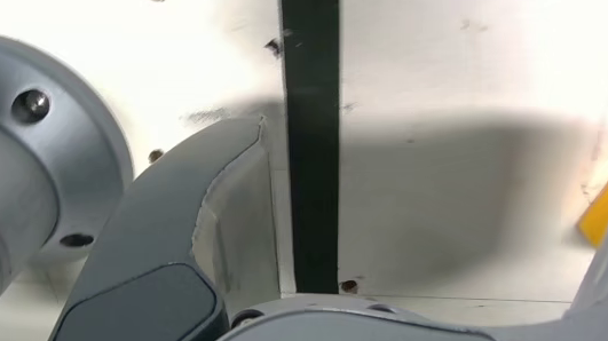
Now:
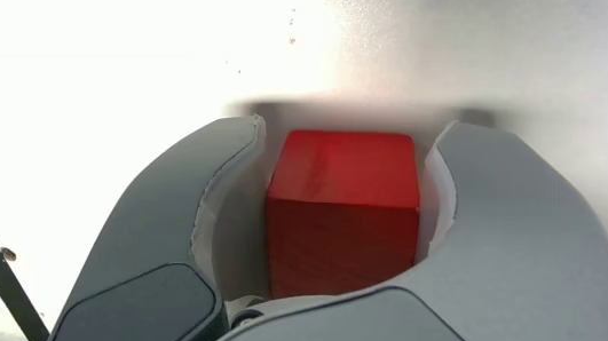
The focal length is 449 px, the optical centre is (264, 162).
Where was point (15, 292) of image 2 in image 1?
[318, 64]
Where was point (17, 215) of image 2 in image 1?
out of view
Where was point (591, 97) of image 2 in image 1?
out of view
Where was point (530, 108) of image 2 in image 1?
out of view
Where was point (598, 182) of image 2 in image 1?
out of view
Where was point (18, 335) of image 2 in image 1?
[275, 162]
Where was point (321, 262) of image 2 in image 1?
out of view
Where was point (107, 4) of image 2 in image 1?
out of view
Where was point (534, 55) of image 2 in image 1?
out of view
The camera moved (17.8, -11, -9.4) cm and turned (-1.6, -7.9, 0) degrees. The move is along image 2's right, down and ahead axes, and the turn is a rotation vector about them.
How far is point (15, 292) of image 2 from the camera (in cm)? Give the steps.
Match in image 1: (318, 64)
Lens distortion: small
With the camera's turn undone = (318, 64) rotated by (1.6, 7.9, 0) degrees = (383, 48)
Disparity in x = 383 - 15 = 368 px
Pixels from centre = 383 - 264 = 119 px
Depth = (focal length · move right - pixels from centre · move ahead) / disparity = (449 · 17.8 - 119 · (-9.4)) / 368 = (7992.2 - (-1118.6)) / 368 = 9110.8 / 368 = 24.8 cm
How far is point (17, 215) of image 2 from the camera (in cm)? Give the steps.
Match in image 1: out of view, so can't triangulate
Depth by eye ≈ 20.9 cm
